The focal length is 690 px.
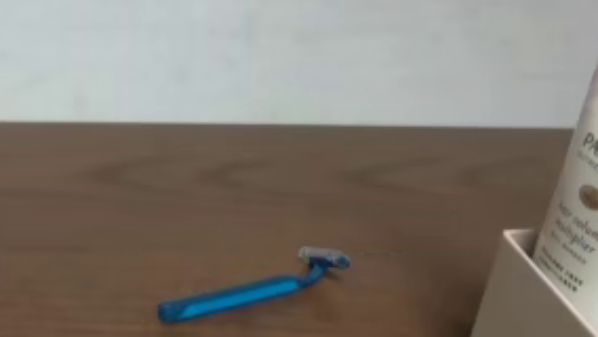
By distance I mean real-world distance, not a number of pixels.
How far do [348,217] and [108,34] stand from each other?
0.252m

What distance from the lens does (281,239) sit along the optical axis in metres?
0.458

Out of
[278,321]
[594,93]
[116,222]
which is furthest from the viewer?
[116,222]

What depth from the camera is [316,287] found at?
1.356 ft

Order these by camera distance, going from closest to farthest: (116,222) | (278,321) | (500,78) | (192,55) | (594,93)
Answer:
(594,93) < (278,321) < (116,222) < (192,55) < (500,78)

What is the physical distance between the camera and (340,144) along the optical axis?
605mm

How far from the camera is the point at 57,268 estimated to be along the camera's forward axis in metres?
0.400

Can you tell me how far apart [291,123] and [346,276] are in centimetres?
23.3

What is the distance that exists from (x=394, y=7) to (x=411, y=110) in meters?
0.097

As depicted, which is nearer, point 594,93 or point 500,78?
point 594,93

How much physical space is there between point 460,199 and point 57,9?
13.82 inches

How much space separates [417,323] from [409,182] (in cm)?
17.7

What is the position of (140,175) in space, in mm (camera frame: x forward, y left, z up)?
(517, 123, -6)

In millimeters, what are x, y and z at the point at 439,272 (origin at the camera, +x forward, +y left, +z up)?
(442, -87, -67)

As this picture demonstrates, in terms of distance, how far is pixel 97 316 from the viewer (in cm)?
36.5

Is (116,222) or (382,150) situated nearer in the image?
(116,222)

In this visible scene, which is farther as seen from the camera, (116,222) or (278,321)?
(116,222)

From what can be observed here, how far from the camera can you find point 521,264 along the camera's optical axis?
0.285m

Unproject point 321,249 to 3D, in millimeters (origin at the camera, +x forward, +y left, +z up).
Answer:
(454, -13, -54)

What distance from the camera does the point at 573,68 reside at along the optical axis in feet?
2.140

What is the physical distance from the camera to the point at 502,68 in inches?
25.20

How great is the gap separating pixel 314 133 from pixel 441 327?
0.264 metres

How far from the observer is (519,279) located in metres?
0.287
